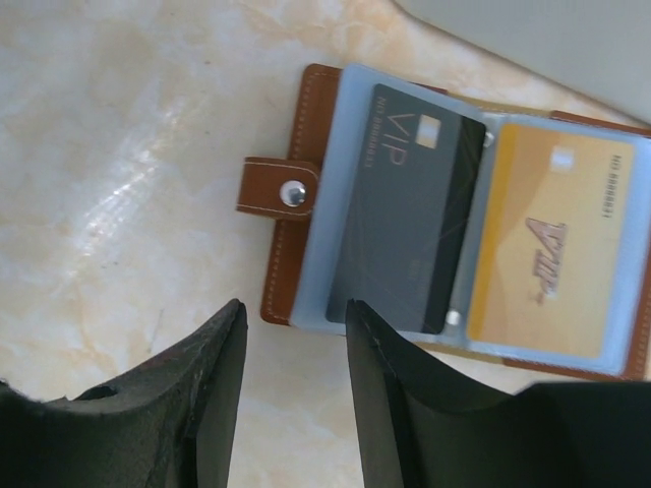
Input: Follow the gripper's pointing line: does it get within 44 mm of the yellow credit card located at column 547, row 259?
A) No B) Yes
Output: A) No
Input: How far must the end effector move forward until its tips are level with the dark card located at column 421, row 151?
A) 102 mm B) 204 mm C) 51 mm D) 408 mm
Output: C) 51 mm
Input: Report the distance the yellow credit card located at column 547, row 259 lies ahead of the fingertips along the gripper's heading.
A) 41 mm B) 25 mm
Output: B) 25 mm
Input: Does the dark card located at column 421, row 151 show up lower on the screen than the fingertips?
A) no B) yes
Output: A) no
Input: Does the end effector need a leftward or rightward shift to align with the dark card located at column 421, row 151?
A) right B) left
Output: A) right
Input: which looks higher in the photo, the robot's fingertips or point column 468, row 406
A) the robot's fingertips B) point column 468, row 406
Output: A) the robot's fingertips
